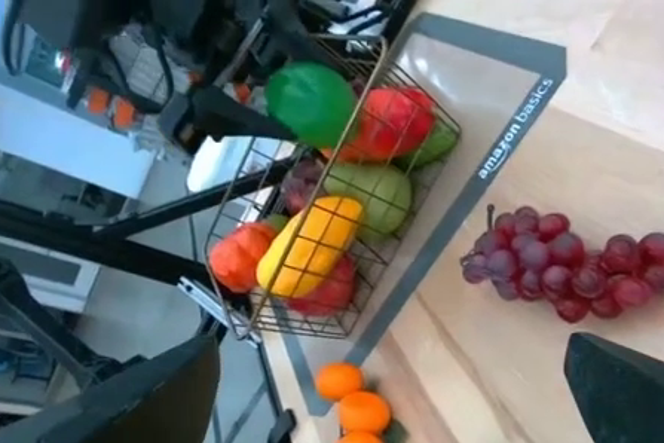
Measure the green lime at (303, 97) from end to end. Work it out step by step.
Real size ≈ 7.4 cm
Endpoints: (269, 79), (348, 121)
Size in the image = √((348 − 269)² + (121 − 79)²) = 89 px
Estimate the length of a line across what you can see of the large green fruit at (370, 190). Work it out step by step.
Real size ≈ 7.3 cm
Endpoints: (352, 164), (397, 227)
Size in the image = √((397 − 352)² + (227 − 164)²) = 77 px
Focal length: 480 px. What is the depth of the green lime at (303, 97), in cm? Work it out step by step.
Depth = focal length × real size / size in the image = 480 × 7.4 / 89 = 39.9 cm
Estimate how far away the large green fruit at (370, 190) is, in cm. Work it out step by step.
Depth = focal length × real size / size in the image = 480 × 7.3 / 77 = 45.5 cm
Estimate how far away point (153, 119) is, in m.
2.42
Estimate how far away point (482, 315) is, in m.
0.37
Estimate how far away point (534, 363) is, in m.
0.32
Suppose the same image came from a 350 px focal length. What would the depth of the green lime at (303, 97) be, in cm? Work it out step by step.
Depth = focal length × real size / size in the image = 350 × 7.4 / 89 = 29.1 cm
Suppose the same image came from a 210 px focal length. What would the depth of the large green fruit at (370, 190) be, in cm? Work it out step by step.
Depth = focal length × real size / size in the image = 210 × 7.3 / 77 = 19.9 cm
